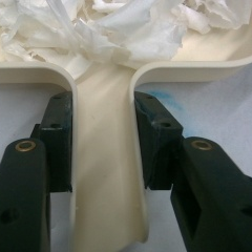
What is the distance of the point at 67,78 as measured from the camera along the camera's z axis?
0.298 ft

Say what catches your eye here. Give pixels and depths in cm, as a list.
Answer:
- handle [105, 158]: 9.7 cm
- scraps [103, 25]: 9.4 cm

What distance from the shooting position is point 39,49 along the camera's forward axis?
10.0cm

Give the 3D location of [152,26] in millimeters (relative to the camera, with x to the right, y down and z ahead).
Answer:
(11, -43, 102)

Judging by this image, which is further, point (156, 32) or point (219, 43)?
point (219, 43)

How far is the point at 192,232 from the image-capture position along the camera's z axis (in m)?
0.071

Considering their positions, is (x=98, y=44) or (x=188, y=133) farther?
(x=188, y=133)

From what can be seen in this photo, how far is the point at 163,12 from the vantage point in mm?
107

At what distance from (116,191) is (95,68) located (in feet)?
0.186

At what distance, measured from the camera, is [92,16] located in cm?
11.0

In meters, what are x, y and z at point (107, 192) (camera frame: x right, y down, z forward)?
(-0.008, 0.027, 0.092)

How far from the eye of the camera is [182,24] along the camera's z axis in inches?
4.53

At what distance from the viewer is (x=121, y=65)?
0.109 m

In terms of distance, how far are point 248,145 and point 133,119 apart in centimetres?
7.5

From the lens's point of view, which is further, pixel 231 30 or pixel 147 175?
pixel 231 30

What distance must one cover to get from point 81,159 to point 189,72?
0.192 ft

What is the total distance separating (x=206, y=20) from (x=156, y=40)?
1.39 inches

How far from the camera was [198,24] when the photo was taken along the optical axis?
120mm
